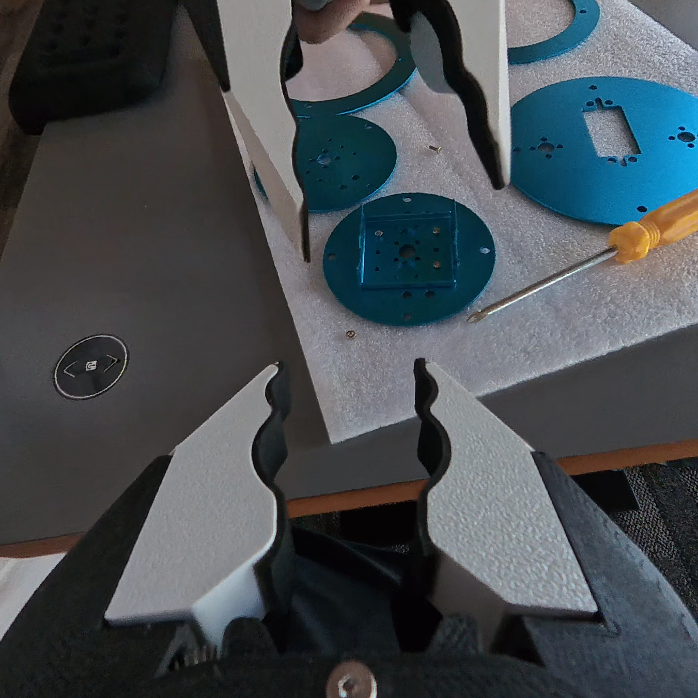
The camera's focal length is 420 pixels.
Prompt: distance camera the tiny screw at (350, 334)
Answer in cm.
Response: 18.7

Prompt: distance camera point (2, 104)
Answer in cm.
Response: 182.4

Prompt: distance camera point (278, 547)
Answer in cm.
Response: 6.8

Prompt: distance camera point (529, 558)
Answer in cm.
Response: 6.5

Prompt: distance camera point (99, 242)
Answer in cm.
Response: 24.2

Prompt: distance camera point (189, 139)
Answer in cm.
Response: 28.3

